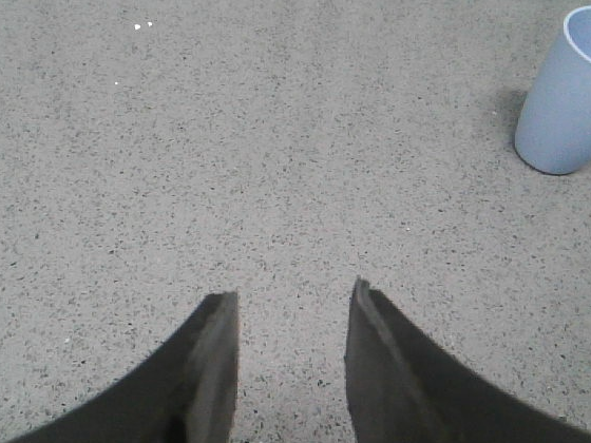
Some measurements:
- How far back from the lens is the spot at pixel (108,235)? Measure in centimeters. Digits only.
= 34
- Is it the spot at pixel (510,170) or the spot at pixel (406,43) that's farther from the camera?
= spot at pixel (406,43)
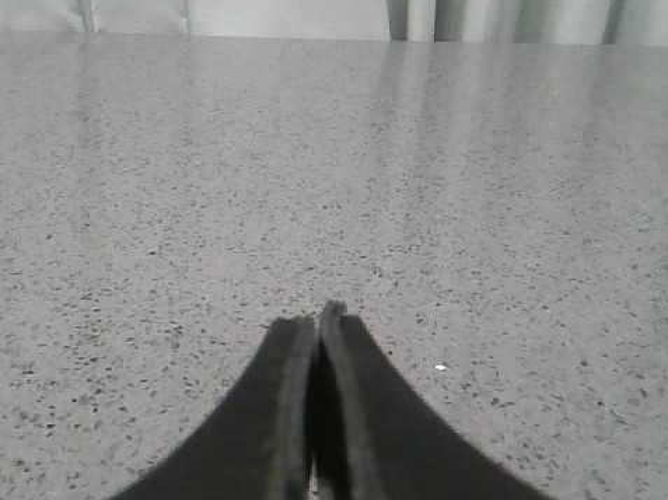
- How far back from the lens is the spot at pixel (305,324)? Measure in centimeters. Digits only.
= 12
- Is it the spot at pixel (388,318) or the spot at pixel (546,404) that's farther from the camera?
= spot at pixel (388,318)
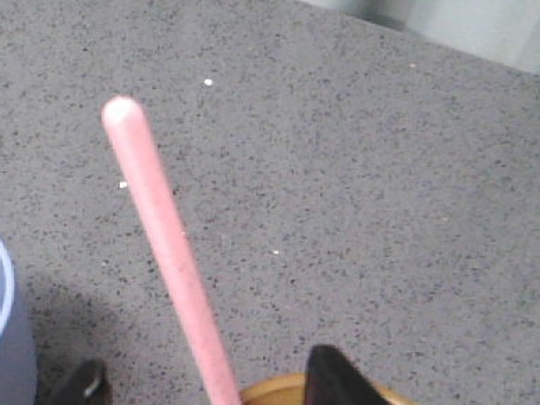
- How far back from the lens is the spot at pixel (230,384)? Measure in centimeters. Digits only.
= 17
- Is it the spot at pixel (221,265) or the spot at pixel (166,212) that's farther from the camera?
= spot at pixel (221,265)
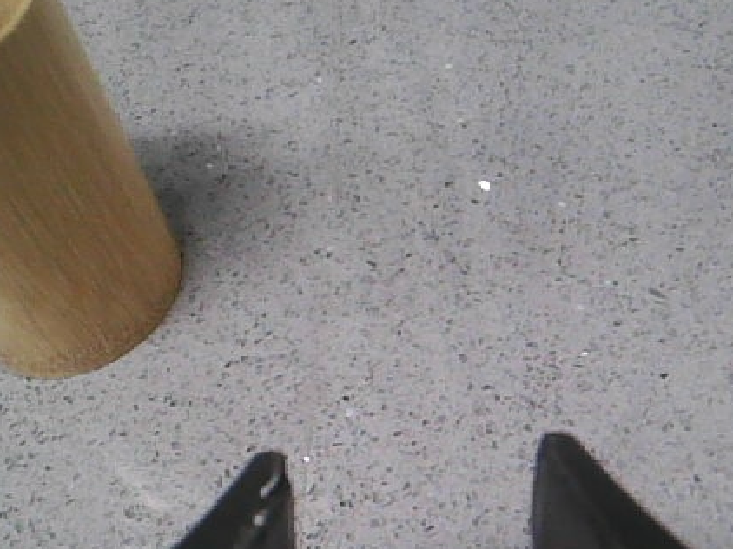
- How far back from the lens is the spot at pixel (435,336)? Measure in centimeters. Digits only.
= 30
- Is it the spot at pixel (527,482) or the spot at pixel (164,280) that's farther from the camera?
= spot at pixel (164,280)
